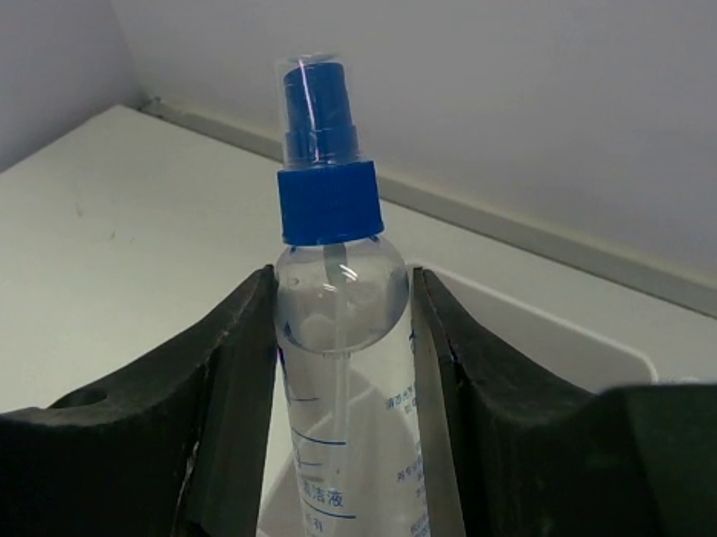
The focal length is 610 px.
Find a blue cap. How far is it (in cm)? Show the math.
Position in the image: (328, 187)
Edges: (312, 57), (334, 242)
Size in pixels = sqrt((334 - 312)^2 + (242 - 57)^2) = 186 px
Actual size ≈ 4.0 cm
Distance = focal length * actual size / size in pixels = 610 * 4.0 / 186 = 13.1 cm
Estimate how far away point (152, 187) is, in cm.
53.1
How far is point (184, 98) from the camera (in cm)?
64.8
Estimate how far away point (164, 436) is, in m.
0.065
